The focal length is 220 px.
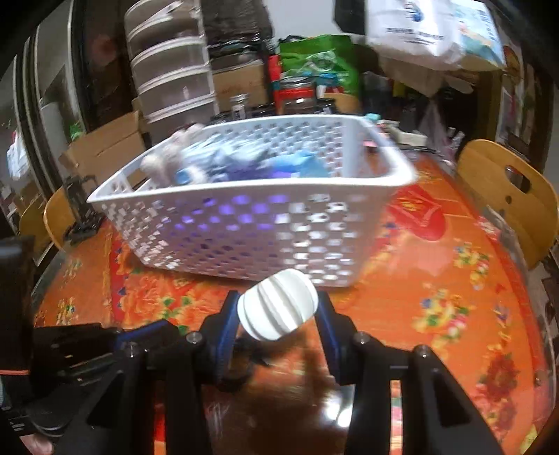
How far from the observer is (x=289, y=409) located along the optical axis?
0.13m

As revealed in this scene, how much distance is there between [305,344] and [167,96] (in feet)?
2.15

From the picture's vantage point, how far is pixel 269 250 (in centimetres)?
16.2

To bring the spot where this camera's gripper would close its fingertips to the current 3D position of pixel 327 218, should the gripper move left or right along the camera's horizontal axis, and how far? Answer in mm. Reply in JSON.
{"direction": "right", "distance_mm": 30}

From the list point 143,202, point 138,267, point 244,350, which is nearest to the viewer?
point 143,202

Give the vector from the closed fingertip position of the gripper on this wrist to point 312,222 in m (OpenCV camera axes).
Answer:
(0.021, -0.048, 0.005)

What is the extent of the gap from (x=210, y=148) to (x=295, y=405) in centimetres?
22.6

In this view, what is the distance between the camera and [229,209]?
0.444 feet

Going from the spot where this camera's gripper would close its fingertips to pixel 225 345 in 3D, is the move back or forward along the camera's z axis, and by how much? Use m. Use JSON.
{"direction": "back", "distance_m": 0.048}

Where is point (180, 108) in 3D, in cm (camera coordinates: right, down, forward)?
(-26.9, -36.6, 47.3)

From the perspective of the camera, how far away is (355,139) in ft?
0.81

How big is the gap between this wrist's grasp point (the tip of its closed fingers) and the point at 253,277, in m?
0.08

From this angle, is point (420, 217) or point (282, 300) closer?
point (282, 300)

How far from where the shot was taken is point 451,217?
259 mm

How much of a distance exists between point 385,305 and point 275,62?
1.18 meters

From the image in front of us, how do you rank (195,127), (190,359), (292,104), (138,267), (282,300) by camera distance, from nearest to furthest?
(190,359) < (282,300) < (195,127) < (138,267) < (292,104)

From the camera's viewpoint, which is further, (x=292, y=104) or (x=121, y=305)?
(x=292, y=104)

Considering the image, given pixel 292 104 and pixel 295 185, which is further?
pixel 292 104

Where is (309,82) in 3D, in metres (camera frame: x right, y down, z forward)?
(0.088, -0.430, 0.468)

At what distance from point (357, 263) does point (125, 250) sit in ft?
1.12

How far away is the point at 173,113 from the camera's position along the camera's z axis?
1.543 ft

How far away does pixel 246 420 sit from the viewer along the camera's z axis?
0.399 ft

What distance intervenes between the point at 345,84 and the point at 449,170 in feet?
2.26

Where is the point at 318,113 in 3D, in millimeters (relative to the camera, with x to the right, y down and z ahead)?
(106, -331, 483)

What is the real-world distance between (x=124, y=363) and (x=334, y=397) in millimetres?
146

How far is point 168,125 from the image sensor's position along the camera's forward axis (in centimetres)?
50.2

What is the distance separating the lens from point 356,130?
0.786 ft
